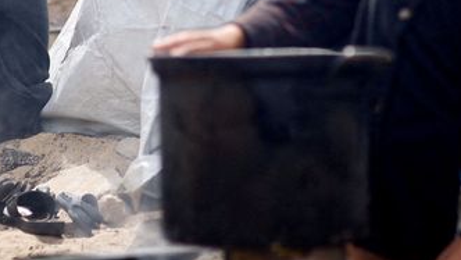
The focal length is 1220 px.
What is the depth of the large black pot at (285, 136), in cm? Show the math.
Endpoints: (151, 64), (391, 64)
Actual size ≈ 32.8 cm
Size in pixels = 391 − 151 = 240 px
Depth = focal length × actual size ÷ size in pixels = 1220 × 32.8 ÷ 240 = 166.7 cm
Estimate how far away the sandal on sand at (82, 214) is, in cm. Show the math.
Endpoints: (55, 195), (99, 228)
Actual size ≈ 14.2 cm
Size in pixels = √((99 − 55)² + (228 − 195)²) = 55 px
Depth = focal length × actual size ÷ size in pixels = 1220 × 14.2 ÷ 55 = 315.0 cm
